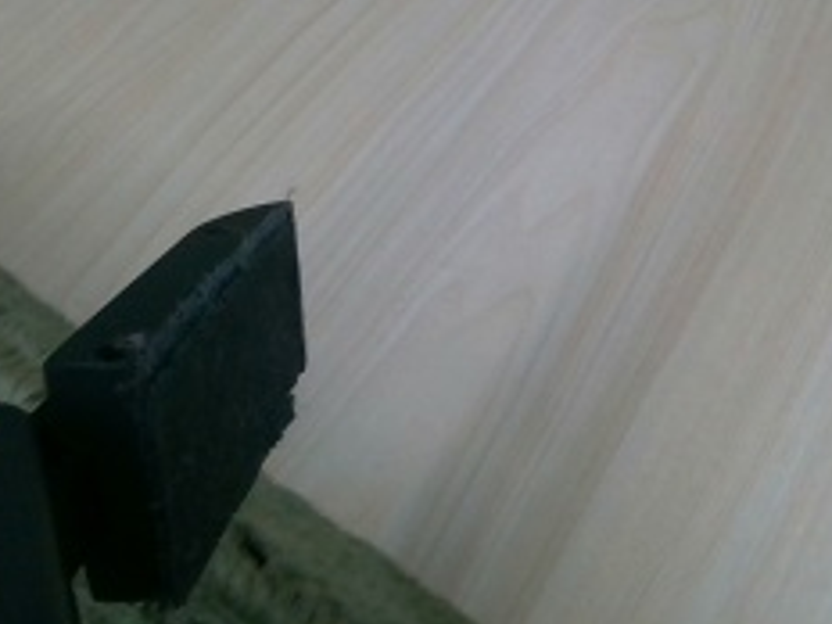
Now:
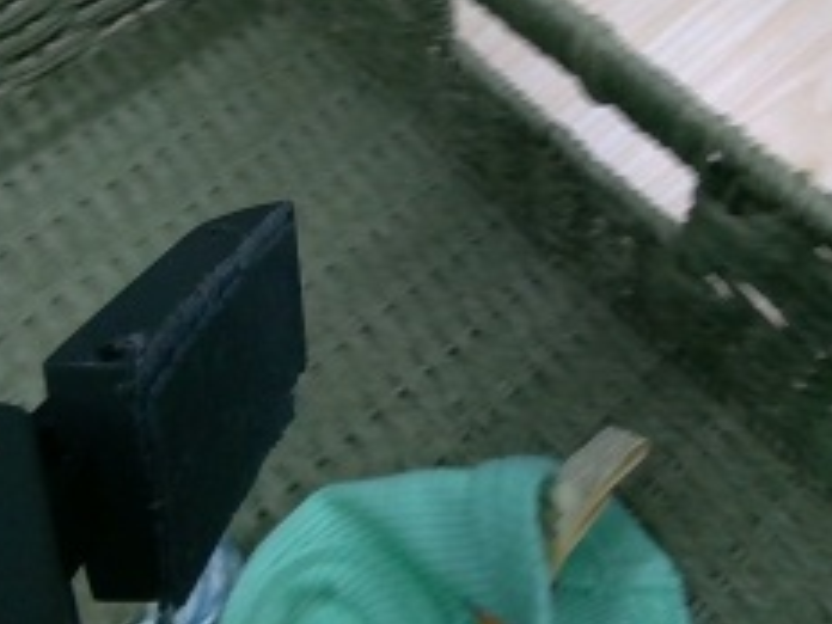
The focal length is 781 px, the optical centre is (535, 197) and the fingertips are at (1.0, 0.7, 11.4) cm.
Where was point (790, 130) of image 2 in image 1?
[495, 258]
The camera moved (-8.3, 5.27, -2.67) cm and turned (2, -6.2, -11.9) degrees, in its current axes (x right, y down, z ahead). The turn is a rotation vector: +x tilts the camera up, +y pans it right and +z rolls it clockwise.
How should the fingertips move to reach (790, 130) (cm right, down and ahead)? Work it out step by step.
Match in image 1: (495, 258)
Lens distortion: small
With the camera's turn undone = (495, 258) rotated by (-2, 6.2, 11.9) degrees = (564, 284)
Disparity in x = 564 − 790 = -226 px
Pixels from centre = 564 − 535 = 29 px
Depth = (focal length × move right − pixels from centre × move ahead) ÷ disparity = (781 × (-8.3) − 29 × (-2.67)) ÷ (-226) = (-6482.3 − (-77.43)) ÷ (-226) = -6404.87 ÷ (-226) = 28.3 cm
Right of the camera = (x − centre x) × depth ÷ focal length = (790 − 535) × 28.3 ÷ 781 = 9.2 cm
Down from the camera = (y − centre y) × depth ÷ focal length = (130 − 197) × 28.3 ÷ 781 = -2.4 cm
Offset = (right, down, depth) − fingertips = (9.2, -2.4, 28.3) − (1.0, 0.7, 11.4) = (8.2, -3.1, 16.9) cm
Would closing now pinch that exact spot? no
